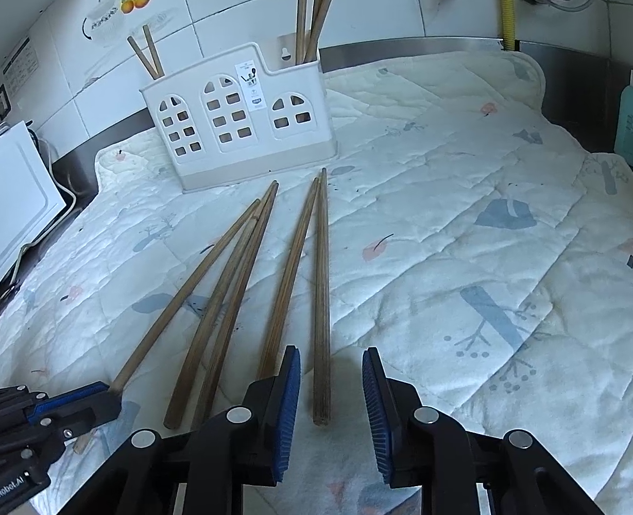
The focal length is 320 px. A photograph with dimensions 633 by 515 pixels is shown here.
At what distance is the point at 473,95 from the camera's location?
35.5 cm

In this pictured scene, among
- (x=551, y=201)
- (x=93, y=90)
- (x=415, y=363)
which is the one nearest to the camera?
(x=415, y=363)

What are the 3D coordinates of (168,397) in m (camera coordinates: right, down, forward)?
(-0.080, 0.073, 0.144)

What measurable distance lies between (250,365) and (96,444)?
0.361 ft

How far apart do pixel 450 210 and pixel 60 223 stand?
0.74m

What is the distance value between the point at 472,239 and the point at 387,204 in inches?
2.89

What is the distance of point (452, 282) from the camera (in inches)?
6.23

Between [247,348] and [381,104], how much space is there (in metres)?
0.37

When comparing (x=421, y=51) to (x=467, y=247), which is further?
(x=421, y=51)

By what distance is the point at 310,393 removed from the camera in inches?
5.14

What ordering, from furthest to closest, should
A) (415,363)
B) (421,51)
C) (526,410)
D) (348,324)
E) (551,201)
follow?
(421,51) → (551,201) → (348,324) → (415,363) → (526,410)

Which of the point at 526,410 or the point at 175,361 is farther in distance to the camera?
the point at 175,361

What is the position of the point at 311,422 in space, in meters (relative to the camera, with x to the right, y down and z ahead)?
(-0.002, 0.068, 0.119)

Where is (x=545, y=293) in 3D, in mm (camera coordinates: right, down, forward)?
(121, 17, 135)

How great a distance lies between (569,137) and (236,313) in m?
0.40

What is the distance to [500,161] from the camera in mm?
249

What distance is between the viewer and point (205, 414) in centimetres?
13.1

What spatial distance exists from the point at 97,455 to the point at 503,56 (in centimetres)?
56.2

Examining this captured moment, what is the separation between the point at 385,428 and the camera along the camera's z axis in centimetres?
7.4

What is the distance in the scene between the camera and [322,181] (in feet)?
0.91

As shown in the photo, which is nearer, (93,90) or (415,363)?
(415,363)

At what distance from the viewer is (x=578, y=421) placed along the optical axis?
0.08m

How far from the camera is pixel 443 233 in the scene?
191 mm
